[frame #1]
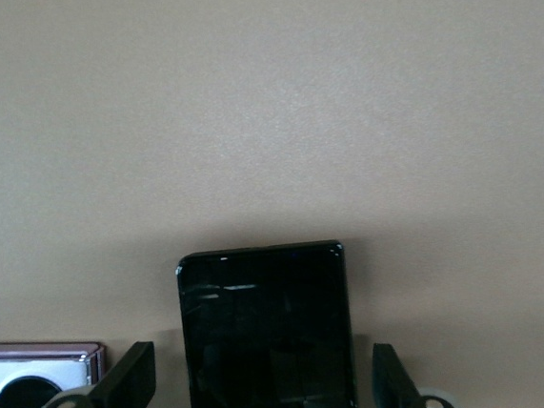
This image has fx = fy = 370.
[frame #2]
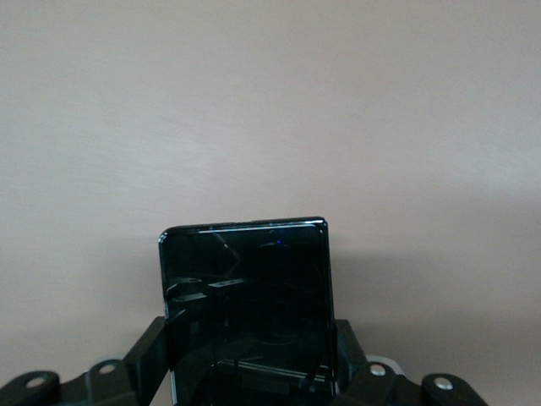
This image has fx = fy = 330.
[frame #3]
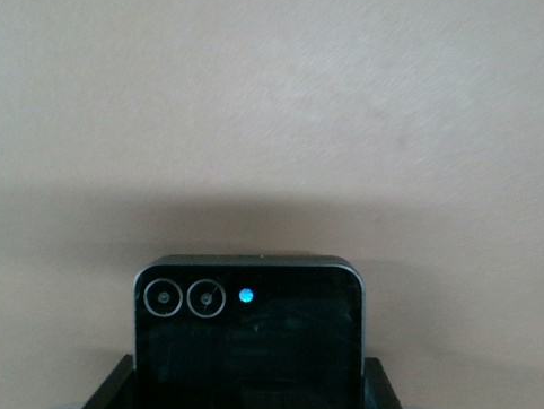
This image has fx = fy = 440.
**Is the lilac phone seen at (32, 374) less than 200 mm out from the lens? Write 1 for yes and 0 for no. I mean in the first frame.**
1

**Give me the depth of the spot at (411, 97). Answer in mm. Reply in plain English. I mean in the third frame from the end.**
I'd estimate 157 mm.

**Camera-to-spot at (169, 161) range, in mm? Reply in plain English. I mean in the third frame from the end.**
The camera is 165 mm from the spot at (169, 161).

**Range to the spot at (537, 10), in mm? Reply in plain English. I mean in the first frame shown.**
153 mm.

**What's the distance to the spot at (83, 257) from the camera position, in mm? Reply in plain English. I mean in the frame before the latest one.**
Looks like 190 mm.

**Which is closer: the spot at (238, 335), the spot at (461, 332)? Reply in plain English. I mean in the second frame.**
the spot at (238, 335)

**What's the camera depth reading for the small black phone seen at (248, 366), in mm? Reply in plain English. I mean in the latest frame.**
133 mm or so.

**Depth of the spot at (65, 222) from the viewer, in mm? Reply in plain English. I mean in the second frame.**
About 189 mm from the camera.

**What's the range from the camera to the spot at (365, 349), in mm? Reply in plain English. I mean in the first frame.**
That's 162 mm.

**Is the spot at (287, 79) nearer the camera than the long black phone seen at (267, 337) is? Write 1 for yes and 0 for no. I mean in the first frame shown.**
0

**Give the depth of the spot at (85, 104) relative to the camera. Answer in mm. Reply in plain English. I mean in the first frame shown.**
Approximately 166 mm.

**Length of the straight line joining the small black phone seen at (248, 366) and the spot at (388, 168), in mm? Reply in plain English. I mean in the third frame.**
It's about 89 mm.

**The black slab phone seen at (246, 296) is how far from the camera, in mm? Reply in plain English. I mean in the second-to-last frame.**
It's roughly 133 mm from the lens.

